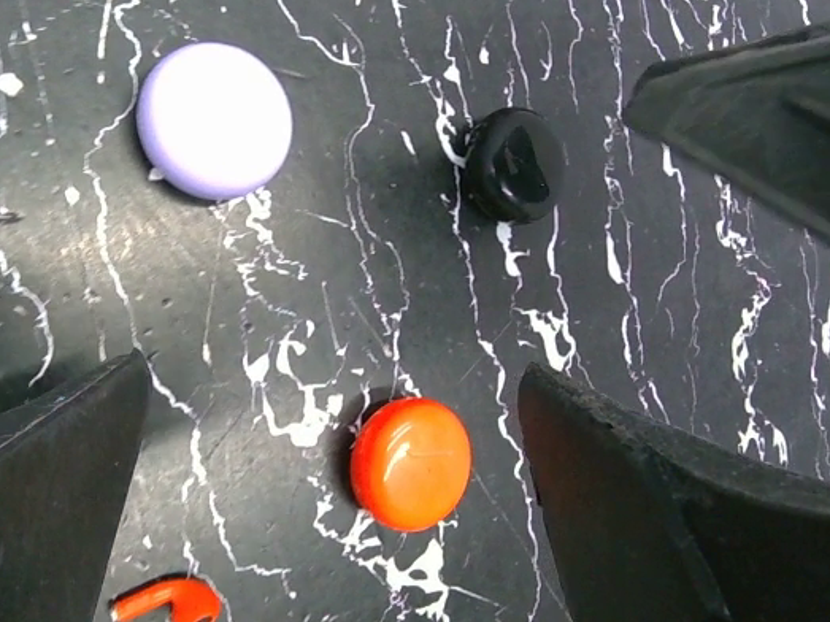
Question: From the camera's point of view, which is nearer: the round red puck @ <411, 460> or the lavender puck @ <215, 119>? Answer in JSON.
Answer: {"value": "lavender puck"}

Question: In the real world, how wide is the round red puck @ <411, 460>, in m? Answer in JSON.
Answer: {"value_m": 0.048}

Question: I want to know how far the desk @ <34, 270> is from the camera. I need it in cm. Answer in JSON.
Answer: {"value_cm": 18.4}

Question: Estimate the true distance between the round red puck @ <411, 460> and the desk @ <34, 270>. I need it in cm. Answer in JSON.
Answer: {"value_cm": 14.1}

